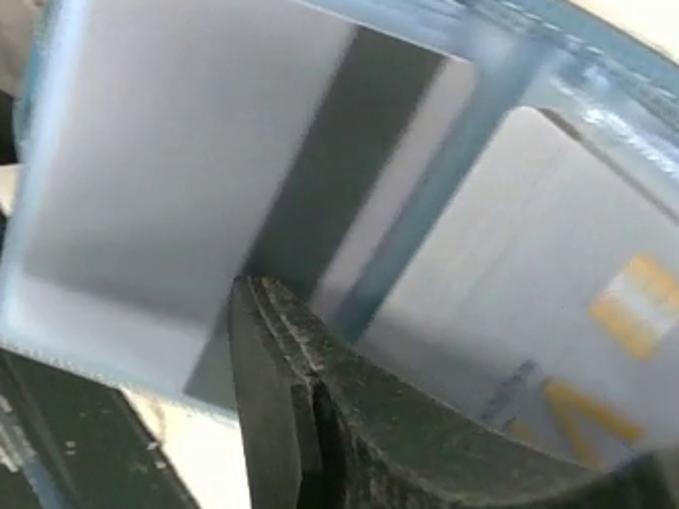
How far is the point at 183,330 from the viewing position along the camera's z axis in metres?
0.15

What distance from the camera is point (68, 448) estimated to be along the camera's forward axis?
25.2cm

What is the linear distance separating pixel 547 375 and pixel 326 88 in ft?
0.16

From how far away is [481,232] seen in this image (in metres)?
0.13

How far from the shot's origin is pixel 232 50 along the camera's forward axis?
12.7cm

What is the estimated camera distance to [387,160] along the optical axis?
0.438 feet

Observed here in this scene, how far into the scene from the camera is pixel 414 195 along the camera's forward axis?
13.6cm

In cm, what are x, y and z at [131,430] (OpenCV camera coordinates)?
(-5.3, 4.5, 22.6)

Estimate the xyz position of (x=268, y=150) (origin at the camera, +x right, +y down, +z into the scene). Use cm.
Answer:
(-1.1, -1.6, 13.4)

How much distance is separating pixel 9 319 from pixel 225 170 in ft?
0.17

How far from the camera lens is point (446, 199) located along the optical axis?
133 millimetres

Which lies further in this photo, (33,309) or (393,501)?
(33,309)

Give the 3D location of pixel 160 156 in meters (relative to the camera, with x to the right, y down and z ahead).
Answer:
(-0.028, -0.015, 0.137)

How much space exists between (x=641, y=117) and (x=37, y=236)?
0.09 metres

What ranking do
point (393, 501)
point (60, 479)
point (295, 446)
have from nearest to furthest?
point (393, 501), point (295, 446), point (60, 479)

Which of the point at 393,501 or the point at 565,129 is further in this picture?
the point at 565,129

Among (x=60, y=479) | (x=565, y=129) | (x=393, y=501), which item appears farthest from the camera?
(x=60, y=479)

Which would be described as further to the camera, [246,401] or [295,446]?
[246,401]

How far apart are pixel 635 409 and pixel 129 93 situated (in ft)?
0.27

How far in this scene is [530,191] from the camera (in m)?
0.13

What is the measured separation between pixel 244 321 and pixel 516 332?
0.04 meters

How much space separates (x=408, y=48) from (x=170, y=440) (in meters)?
0.13

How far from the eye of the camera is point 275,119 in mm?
132
